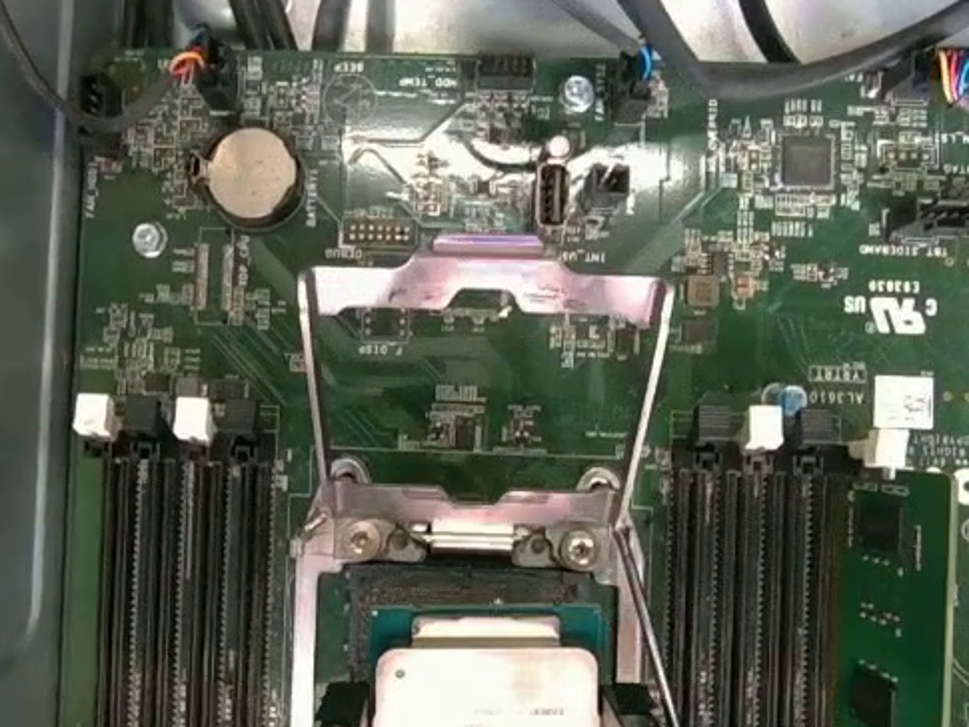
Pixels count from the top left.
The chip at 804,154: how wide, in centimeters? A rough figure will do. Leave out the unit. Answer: 1
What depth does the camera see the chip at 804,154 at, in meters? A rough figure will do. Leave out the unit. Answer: 0.17
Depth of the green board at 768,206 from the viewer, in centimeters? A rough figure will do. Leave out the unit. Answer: 17
